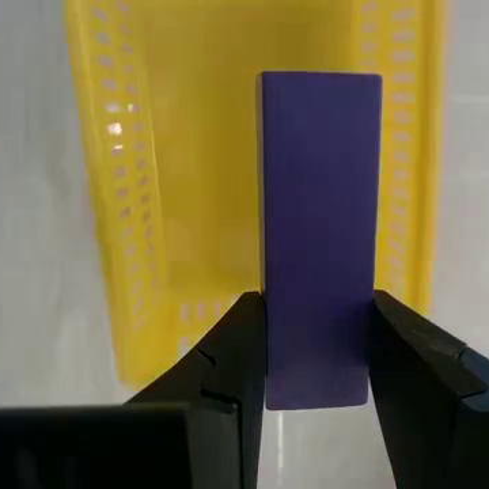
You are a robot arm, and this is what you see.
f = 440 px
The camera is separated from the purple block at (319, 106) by 8.6cm.
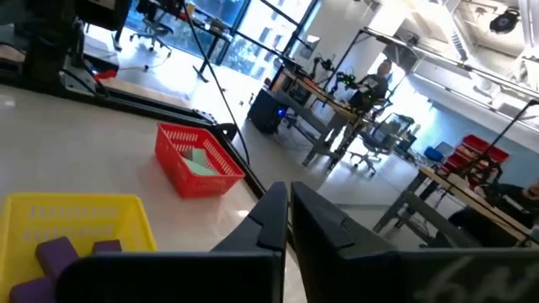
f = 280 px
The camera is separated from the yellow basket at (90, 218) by 28.4cm.
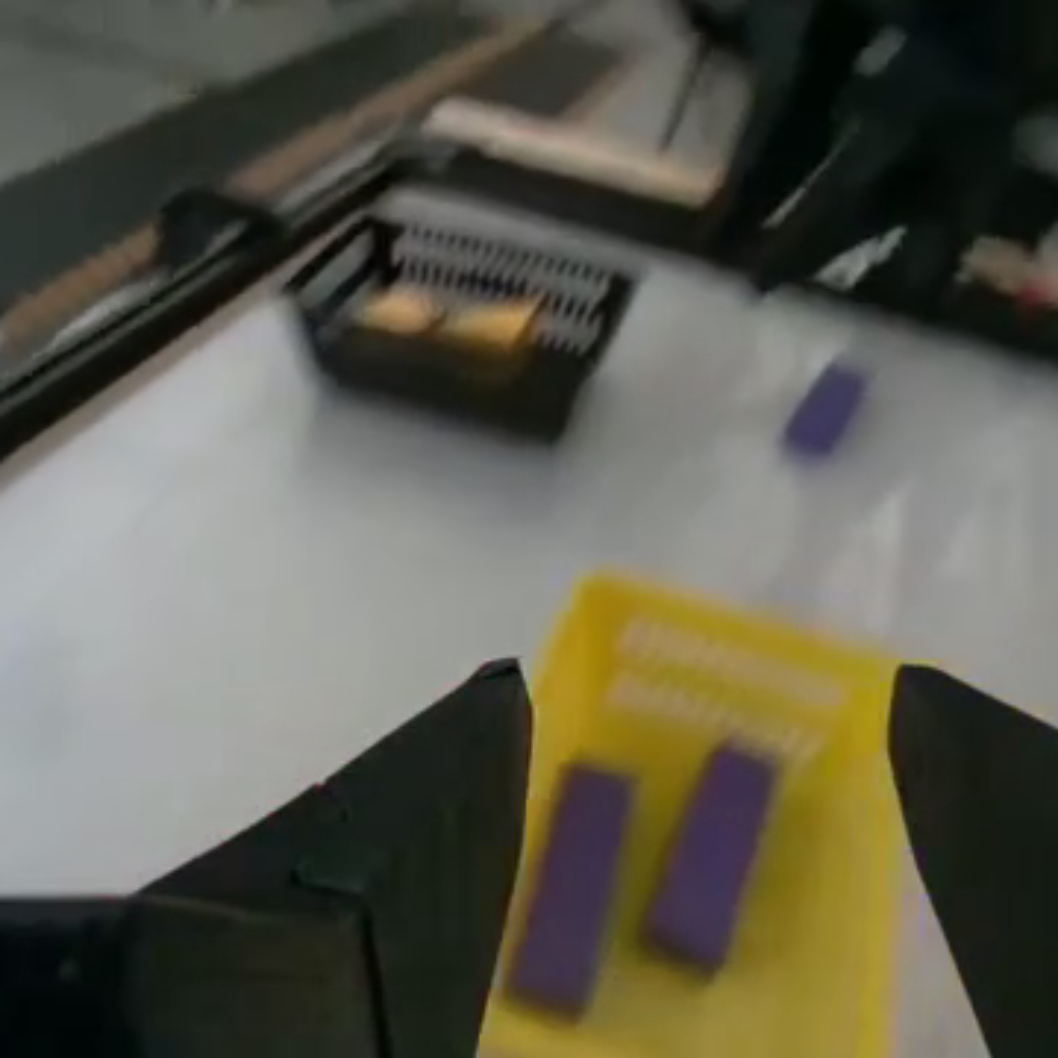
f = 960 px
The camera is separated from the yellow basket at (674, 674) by 35.5cm.
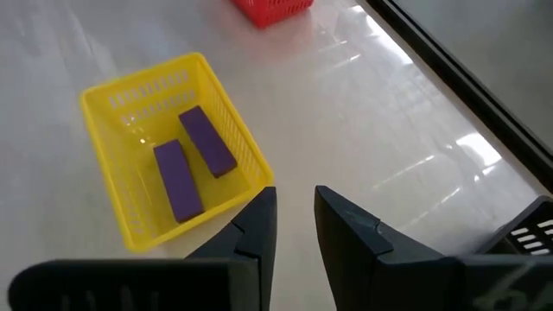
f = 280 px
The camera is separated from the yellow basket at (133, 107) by 26.9cm.
